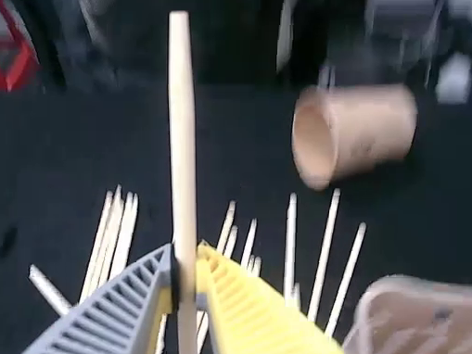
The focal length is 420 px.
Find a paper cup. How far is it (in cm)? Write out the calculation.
Pixel: (350, 141)
Edges: (291, 139), (413, 135)
Apparent size = √((413 - 291)² + (139 - 135)²) = 122 px
Real size ≈ 10.6 cm
Distance from the camera = focal length · real size / apparent size = 420 · 10.6 / 122 = 36.5 cm
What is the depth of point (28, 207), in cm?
45.8
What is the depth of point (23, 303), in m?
0.383
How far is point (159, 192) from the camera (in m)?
0.438
